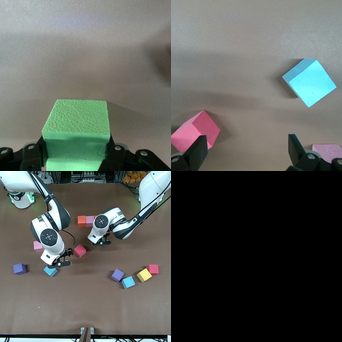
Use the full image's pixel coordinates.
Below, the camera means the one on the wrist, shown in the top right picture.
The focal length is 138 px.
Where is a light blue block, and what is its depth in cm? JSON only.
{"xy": [309, 83], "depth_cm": 23.2}
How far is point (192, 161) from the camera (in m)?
0.115
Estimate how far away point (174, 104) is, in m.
0.300
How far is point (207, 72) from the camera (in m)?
0.284
